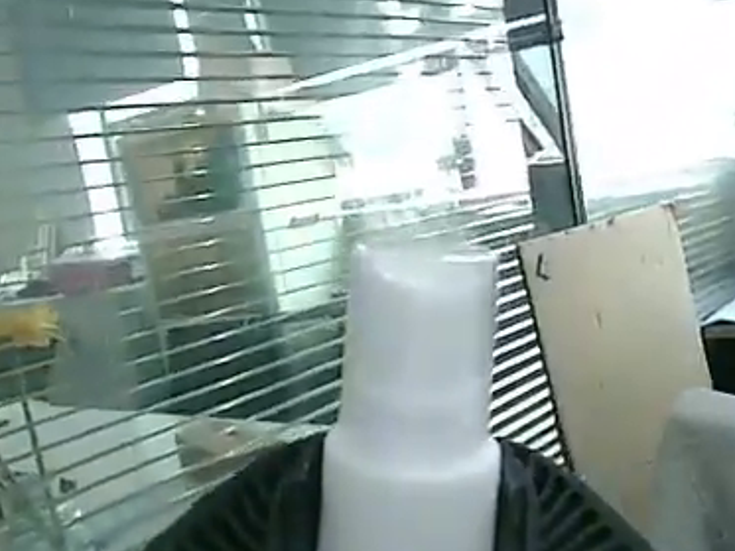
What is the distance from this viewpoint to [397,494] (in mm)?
119

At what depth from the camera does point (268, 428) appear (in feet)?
3.033

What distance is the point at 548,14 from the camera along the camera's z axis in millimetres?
1284

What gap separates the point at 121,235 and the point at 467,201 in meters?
0.488

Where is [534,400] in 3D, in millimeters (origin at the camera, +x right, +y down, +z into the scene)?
(234, 175, 1224)

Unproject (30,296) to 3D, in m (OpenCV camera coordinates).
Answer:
(-0.276, 0.018, 0.763)

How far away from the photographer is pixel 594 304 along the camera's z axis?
1204 millimetres

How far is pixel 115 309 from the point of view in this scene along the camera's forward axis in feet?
2.678

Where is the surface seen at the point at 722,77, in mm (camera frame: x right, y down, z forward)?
(677, -379, 1668)

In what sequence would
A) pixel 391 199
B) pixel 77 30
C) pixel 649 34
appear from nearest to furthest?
pixel 77 30 → pixel 391 199 → pixel 649 34

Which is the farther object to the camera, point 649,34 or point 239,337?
point 649,34

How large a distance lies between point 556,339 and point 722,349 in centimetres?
53.1

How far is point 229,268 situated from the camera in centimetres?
90.2

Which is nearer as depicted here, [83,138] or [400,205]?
[83,138]

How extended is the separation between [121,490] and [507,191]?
64.9 cm

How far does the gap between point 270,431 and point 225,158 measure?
0.920 ft

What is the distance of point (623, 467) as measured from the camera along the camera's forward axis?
3.991ft

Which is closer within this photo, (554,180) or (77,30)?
(77,30)

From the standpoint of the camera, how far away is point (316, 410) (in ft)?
3.152

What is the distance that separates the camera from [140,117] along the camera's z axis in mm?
837

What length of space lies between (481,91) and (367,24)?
8.32 inches

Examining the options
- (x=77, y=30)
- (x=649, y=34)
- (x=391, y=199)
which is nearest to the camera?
(x=77, y=30)

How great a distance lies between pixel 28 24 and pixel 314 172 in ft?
1.040
